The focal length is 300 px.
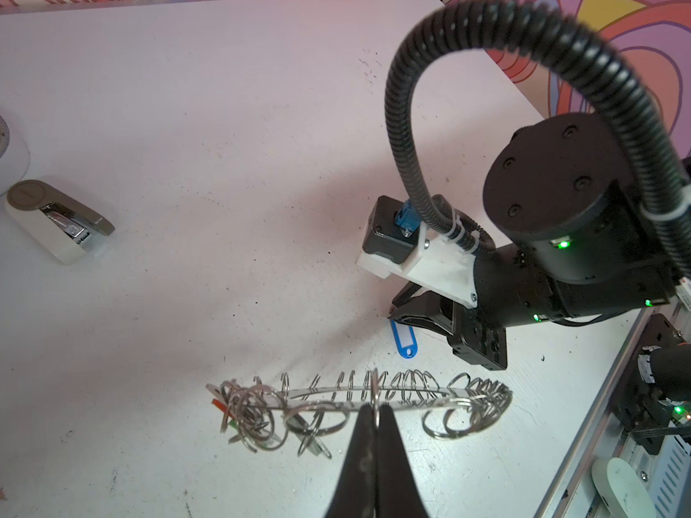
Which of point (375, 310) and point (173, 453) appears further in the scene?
point (375, 310)

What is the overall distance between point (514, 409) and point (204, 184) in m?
0.403

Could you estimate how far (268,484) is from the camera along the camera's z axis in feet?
0.796

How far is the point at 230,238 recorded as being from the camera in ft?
1.019

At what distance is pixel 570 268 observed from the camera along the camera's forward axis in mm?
133

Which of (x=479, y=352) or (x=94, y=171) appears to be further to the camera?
(x=94, y=171)

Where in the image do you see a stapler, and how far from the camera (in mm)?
(56, 219), 261 mm

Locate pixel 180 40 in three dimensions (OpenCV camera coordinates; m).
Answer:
(-0.205, -0.257, 0.394)

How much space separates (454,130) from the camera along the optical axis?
0.462 metres

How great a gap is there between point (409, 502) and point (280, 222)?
294mm

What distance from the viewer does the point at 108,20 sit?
381 millimetres

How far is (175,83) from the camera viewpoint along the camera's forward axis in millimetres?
367

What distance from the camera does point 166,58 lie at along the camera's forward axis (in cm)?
37.8

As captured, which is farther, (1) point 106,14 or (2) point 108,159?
(1) point 106,14

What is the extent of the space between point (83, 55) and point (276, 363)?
0.377m

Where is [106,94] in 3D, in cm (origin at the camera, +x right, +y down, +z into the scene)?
(-25.1, -16.3, 34.0)

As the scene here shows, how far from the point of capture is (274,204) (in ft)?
1.103

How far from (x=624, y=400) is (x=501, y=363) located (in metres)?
0.272
